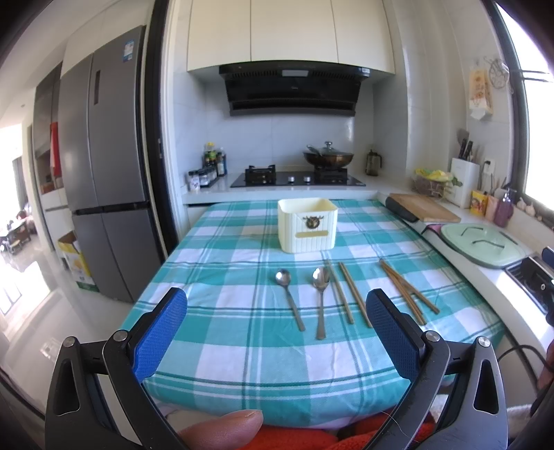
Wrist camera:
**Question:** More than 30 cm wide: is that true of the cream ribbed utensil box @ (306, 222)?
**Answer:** no

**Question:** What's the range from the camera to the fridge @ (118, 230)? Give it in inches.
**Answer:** Around 41.2 in.

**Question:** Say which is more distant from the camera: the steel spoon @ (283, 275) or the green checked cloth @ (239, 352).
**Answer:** The steel spoon is deeper.

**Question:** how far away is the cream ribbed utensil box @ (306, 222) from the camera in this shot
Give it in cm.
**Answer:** Depth: 56.7 cm.

